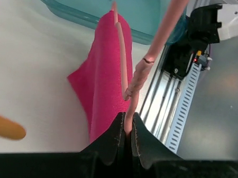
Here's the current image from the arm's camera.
the point at 102,146 distance to camera:
8.5 cm
distance camera to the point at 216,77:
62.8 cm
camera depth of the point at 149,102:
53.3 cm
